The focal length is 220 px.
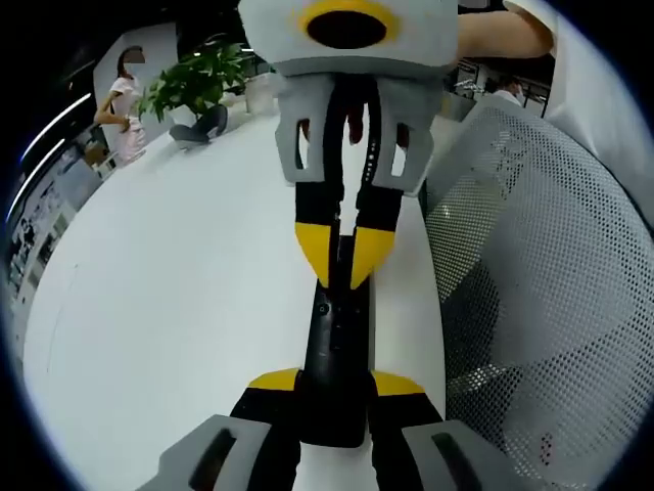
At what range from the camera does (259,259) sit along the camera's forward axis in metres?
0.187

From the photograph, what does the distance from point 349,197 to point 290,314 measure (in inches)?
5.82

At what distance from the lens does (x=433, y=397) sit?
0.116 m

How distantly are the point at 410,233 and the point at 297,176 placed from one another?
0.135m

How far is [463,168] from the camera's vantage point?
0.201 meters

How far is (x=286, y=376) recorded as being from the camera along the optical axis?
9.1 cm

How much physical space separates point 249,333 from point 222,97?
0.618m

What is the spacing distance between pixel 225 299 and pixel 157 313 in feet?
0.264

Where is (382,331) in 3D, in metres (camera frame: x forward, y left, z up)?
(0.147, -0.032, -0.050)

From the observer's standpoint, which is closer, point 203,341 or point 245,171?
point 203,341

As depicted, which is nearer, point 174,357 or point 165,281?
point 174,357

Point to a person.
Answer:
[125, 102]

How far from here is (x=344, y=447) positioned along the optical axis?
0.088m

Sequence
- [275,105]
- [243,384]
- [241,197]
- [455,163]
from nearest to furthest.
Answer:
[243,384] < [455,163] < [241,197] < [275,105]

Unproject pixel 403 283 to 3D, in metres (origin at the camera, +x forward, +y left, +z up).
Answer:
(0.172, -0.053, -0.017)

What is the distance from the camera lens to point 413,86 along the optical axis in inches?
2.94

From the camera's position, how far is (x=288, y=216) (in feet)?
0.725

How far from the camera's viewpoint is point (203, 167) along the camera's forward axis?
31.7 centimetres

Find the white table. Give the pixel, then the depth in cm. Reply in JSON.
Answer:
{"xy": [184, 307], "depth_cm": 15.5}
